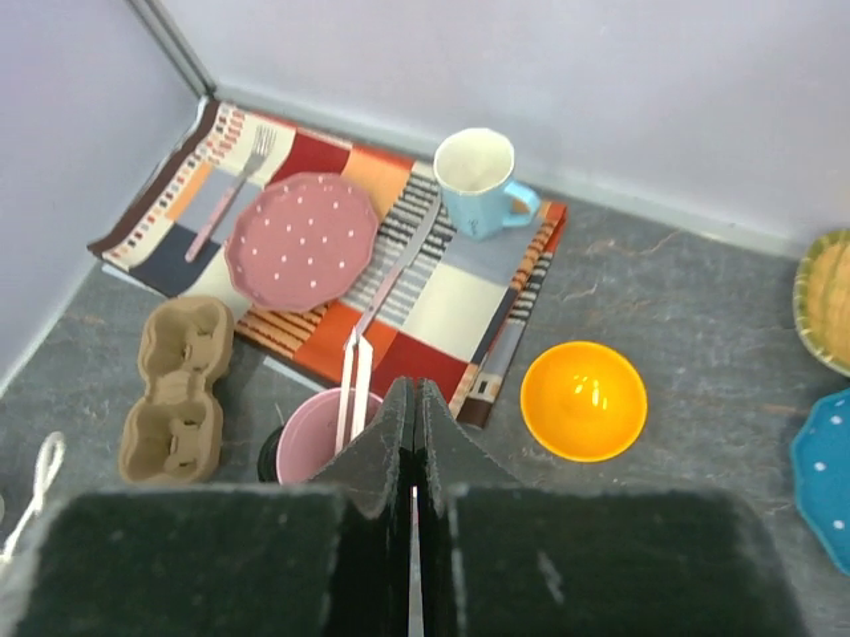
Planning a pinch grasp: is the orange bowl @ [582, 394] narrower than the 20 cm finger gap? Yep.
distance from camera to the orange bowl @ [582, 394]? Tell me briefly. 50.6 cm or so.
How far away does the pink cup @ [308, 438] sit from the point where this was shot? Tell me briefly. The pink cup @ [308, 438] sits about 43.6 cm away.
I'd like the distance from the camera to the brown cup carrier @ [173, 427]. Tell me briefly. 57.6 cm, roughly.
